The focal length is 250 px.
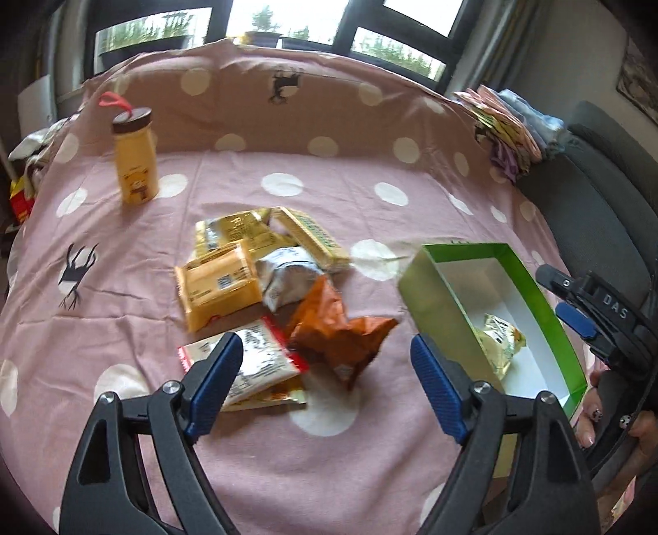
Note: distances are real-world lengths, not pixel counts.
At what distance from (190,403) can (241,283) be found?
0.539ft

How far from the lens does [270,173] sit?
40.4cm

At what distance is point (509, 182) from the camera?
25.11 inches

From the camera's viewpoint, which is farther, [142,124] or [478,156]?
[478,156]

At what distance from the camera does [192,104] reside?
0.381 m

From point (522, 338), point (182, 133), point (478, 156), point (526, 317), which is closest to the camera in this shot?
point (522, 338)

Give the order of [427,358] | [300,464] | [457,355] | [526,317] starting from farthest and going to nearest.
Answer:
1. [526,317]
2. [457,355]
3. [300,464]
4. [427,358]

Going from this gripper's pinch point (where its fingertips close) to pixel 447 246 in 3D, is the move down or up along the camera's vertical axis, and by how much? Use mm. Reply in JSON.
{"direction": "up", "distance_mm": 63}

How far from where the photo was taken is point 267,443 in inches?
6.54

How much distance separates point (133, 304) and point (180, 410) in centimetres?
21.2

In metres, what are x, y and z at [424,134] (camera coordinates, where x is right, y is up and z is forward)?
(0.237, 0.341, 0.540)

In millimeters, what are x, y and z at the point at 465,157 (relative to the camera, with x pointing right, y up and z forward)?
(388, 321, 598)

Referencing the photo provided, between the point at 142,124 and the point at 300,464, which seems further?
the point at 142,124

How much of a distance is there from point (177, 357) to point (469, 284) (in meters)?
0.392

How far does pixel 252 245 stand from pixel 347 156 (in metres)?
0.353

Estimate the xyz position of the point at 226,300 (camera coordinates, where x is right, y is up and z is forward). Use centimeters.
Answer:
(-9.6, -2.9, 21.9)

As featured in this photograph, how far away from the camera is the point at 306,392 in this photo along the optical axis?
20.4cm

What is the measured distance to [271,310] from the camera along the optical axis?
0.230 metres

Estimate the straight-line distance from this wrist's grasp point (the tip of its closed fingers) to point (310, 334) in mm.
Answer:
72

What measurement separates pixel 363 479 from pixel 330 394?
0.283 feet

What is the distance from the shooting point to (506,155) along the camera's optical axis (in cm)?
60.3

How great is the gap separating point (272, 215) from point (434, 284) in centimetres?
20.8

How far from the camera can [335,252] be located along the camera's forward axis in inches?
11.21

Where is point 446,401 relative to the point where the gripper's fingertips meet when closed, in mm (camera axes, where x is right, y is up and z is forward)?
(41, -11, -58)

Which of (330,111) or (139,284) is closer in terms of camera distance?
(139,284)

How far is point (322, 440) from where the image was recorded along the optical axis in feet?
0.581

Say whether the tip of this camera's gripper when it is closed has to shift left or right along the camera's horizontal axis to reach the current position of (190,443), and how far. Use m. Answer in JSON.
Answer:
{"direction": "left", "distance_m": 0.040}
